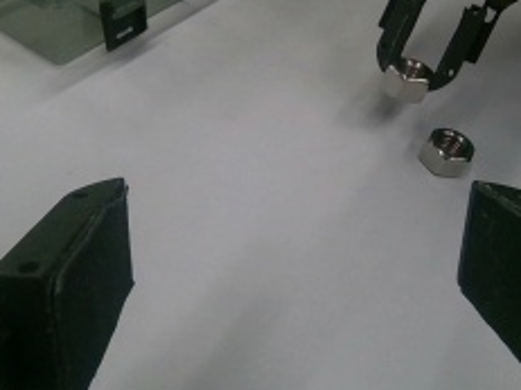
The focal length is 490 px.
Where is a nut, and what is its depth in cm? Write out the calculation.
Position in the image: (447, 154)
Edges: (429, 142), (468, 168)
Apparent size = sqrt((468 - 429)^2 + (168 - 142)^2) = 47 px
Physical size ≈ 2.2 cm
Depth = focal length * physical size / apparent size = 490 * 2.2 / 47 = 22.9 cm
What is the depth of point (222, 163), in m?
0.213
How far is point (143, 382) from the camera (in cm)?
15.0
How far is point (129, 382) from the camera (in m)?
0.149
